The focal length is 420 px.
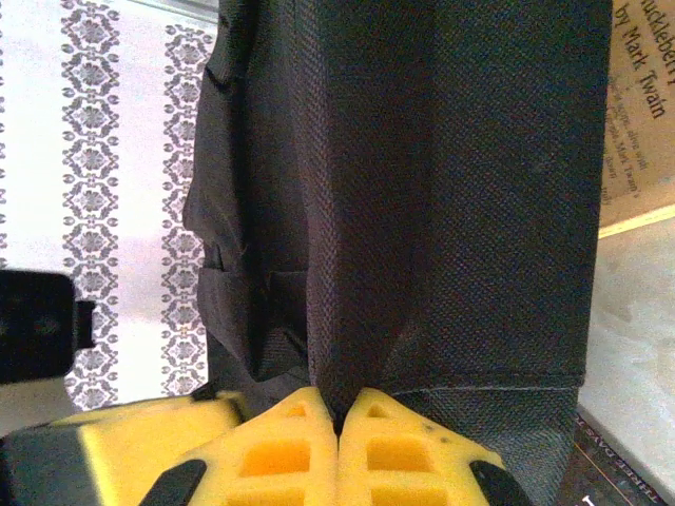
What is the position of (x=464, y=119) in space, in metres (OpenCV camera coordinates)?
(0.030, -0.033, 0.099)

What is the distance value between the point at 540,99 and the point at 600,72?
1.7 centimetres

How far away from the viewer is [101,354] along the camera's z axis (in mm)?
629

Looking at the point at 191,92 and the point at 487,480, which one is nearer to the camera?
the point at 487,480

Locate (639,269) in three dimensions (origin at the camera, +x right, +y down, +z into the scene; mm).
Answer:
(121, 5, 165)

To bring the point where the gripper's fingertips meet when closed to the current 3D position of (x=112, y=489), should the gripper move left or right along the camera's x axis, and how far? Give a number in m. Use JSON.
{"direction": "left", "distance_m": 0.057}

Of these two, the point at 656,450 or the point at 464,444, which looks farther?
the point at 656,450

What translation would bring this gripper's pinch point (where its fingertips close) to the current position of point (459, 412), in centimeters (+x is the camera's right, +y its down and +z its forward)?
(2.9, 0.3, 0.9)

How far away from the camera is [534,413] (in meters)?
0.102

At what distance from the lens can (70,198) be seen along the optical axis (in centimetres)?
58.9

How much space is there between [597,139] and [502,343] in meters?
0.055

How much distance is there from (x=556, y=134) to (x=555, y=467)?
84mm

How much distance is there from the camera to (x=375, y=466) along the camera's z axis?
0.227 ft

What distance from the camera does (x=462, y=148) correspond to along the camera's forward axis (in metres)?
0.099

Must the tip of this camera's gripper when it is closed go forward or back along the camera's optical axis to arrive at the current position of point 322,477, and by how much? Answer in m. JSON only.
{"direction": "back", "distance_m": 0.034}

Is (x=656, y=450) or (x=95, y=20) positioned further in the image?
(x=95, y=20)

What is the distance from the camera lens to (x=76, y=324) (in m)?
0.172

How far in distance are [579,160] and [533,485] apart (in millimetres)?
84

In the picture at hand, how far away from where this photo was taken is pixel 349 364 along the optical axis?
0.086 metres

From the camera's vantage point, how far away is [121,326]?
25.17 inches

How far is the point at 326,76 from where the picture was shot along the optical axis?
81mm

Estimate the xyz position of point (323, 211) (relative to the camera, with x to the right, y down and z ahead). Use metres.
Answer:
(-0.003, -0.009, 0.083)

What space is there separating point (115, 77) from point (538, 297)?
2.238 feet

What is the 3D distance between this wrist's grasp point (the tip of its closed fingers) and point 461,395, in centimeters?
3.1

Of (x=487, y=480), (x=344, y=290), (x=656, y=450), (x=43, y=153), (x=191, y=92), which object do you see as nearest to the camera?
(x=487, y=480)

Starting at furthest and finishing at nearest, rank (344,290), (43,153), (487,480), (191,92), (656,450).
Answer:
(191,92) > (43,153) > (656,450) > (344,290) > (487,480)

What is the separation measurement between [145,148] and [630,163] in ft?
2.100
